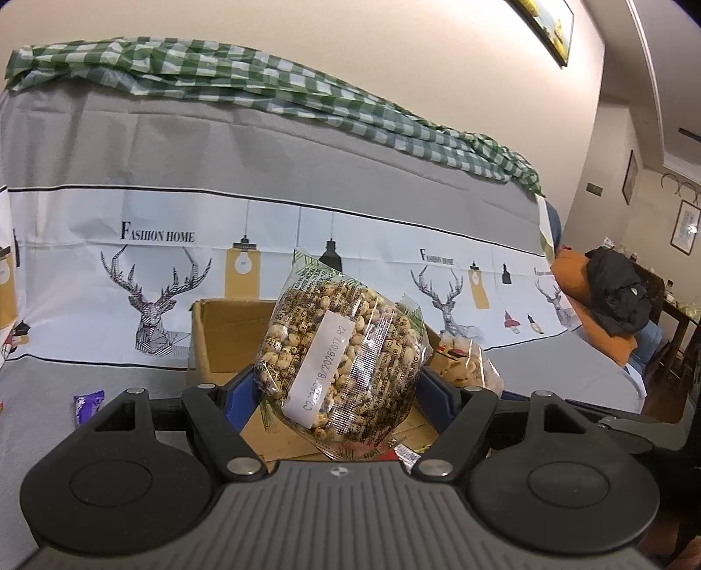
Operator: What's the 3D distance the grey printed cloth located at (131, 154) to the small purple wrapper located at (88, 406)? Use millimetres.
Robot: 382 millimetres
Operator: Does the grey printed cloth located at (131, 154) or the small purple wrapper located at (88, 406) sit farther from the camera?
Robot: the grey printed cloth
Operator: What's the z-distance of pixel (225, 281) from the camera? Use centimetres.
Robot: 52.3 centimetres
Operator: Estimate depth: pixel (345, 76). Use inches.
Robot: 27.7 inches
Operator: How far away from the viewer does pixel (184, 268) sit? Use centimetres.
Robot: 48.5 centimetres
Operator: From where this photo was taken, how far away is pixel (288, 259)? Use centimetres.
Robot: 58.3 centimetres
